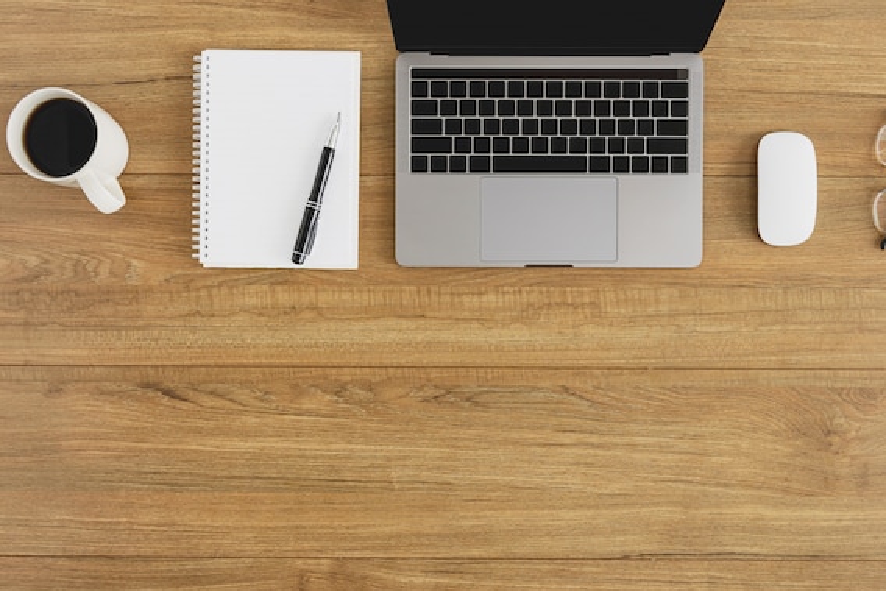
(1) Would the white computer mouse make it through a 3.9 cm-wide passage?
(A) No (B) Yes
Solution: A
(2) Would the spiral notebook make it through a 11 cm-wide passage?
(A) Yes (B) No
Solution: B
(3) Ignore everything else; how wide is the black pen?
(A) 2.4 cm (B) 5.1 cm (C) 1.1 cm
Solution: C
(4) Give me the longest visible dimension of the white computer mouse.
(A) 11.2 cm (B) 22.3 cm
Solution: A
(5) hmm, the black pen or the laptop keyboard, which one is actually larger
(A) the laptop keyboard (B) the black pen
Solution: A
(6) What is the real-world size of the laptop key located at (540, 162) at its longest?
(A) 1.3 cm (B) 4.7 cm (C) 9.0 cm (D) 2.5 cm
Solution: C
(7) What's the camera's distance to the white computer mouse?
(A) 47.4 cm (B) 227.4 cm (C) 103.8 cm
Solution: C
